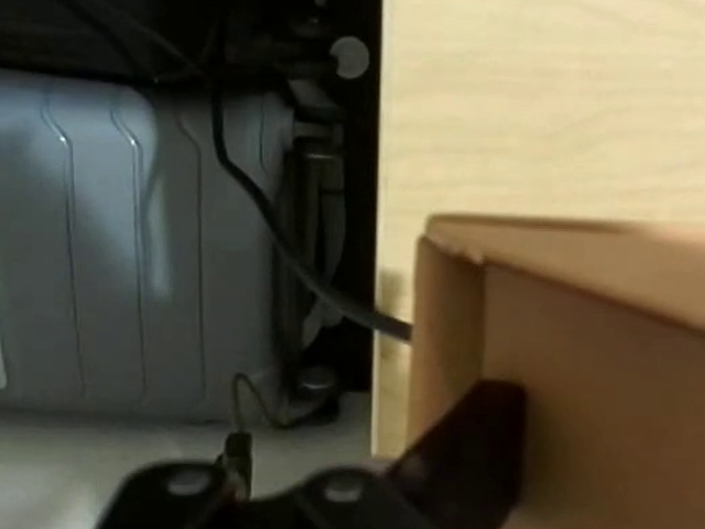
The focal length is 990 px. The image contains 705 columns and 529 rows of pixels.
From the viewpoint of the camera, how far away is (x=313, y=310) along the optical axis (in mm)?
1010

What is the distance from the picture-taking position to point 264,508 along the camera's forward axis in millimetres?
124

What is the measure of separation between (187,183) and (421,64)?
0.62m

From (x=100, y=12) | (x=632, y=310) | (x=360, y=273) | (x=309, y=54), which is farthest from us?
(x=360, y=273)

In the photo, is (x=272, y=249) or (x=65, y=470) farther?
(x=65, y=470)

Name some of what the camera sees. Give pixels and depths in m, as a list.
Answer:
- table (632,35): 0.311 m
- tan cardboard box (661,479): 0.140 m

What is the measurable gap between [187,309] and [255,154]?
0.17 meters

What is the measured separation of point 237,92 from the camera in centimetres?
91.0

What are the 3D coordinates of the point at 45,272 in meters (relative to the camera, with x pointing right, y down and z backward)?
(-0.282, 0.009, -0.952)

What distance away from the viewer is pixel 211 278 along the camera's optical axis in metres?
0.95

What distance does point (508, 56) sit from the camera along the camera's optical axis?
314mm

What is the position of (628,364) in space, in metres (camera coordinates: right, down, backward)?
(0.041, 0.015, -0.143)

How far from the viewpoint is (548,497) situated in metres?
0.16

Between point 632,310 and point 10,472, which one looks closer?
point 632,310

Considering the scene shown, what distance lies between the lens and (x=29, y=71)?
909 mm

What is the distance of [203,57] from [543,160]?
1.911 feet

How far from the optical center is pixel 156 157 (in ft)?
2.98

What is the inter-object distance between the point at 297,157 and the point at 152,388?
0.28 m
